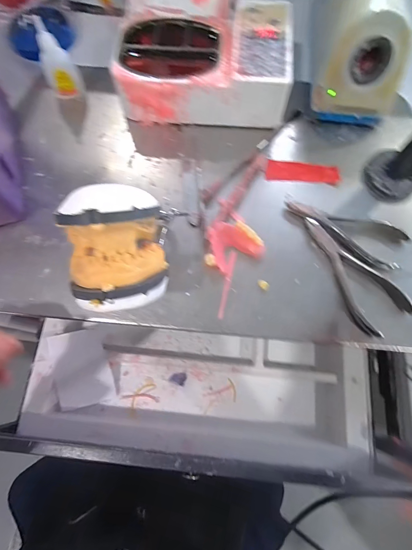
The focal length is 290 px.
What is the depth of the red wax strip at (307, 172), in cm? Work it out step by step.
Edge pixels: (264, 170), (340, 175)
True size across the line of sight ≈ 8.5 cm
Size in the image = √((340 − 264)² + (175 − 170)²) = 76 px
Distance from the camera = focal length × true size / size in the image = 290 × 8.5 / 76 = 32.4 cm
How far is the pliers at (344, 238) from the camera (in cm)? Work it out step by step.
Edge pixels: (285, 201), (408, 241)
True size across the line of sight ≈ 13.5 cm
Size in the image = √((408 − 285)² + (241 − 201)²) = 129 px
Distance from the camera = focal length × true size / size in the image = 290 × 13.5 / 129 = 30.3 cm
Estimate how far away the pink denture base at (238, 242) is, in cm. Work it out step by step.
Edge pixels: (215, 265), (262, 241)
True size across the line of sight ≈ 5.3 cm
Size in the image = √((262 − 215)² + (265 − 241)²) = 53 px
Distance from the camera = focal length × true size / size in the image = 290 × 5.3 / 53 = 29.0 cm
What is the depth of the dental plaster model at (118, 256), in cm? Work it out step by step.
Edge pixels: (111, 183), (111, 312)
True size across the line of sight ≈ 9.3 cm
Size in the image = 312 − 183 = 129 px
Distance from the camera = focal length × true size / size in the image = 290 × 9.3 / 129 = 20.9 cm
